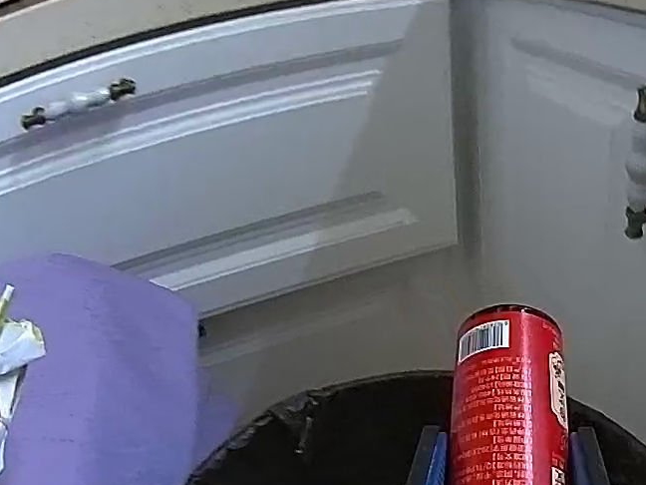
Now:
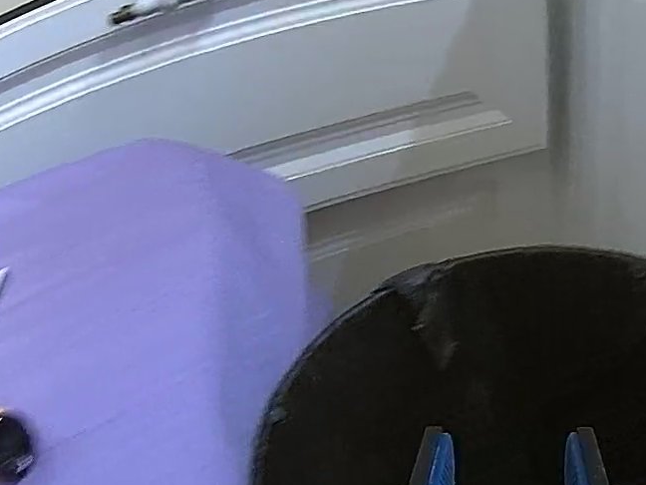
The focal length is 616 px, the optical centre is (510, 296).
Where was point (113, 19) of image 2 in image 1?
[26, 121]
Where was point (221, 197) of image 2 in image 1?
[111, 323]
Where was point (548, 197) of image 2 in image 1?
[462, 291]
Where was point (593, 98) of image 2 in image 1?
[500, 195]
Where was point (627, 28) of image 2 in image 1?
[529, 125]
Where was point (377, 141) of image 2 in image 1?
[285, 242]
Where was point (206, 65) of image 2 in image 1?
[116, 167]
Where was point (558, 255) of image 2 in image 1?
[438, 380]
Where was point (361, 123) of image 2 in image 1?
[269, 225]
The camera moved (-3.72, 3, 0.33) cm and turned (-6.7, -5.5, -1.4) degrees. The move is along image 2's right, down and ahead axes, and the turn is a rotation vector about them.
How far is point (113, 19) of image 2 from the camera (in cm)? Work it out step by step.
Same point in image 1: (26, 121)
Lens distortion: too large to triangulate
Depth by eye ≈ 42.5 cm
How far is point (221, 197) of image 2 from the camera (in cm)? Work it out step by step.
Same point in image 1: (111, 323)
Lens distortion: too large to triangulate
Depth by eye ≈ 32.0 cm
